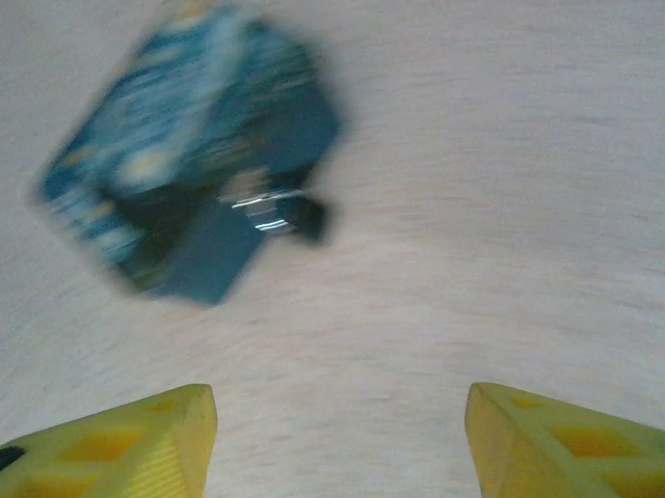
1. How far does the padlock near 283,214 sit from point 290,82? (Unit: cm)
roughly 7.8 centimetres
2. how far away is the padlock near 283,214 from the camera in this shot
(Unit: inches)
roughly 10.1 inches
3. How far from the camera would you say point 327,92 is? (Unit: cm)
roughly 24.9 centimetres
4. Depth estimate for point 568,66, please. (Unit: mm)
roughly 255 millimetres
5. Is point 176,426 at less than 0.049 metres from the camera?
no
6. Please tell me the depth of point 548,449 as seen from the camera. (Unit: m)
roughly 0.063 metres
